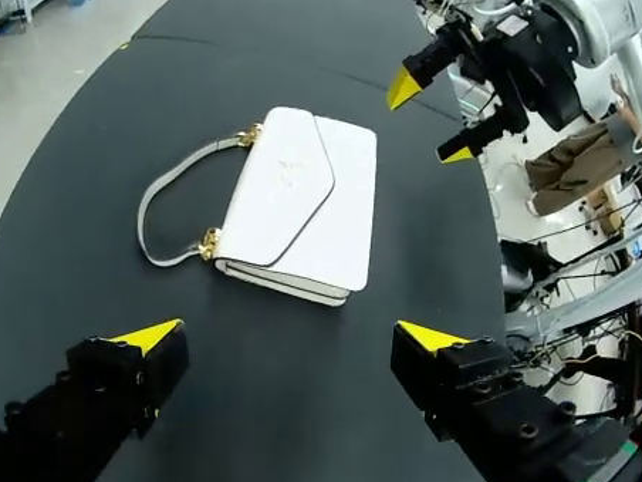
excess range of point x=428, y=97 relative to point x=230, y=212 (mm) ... 277
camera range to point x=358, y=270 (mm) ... 268
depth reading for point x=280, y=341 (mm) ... 281
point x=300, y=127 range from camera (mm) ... 320
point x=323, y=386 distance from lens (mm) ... 275
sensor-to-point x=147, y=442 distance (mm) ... 198
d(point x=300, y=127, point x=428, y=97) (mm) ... 372
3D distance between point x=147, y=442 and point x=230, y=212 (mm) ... 240
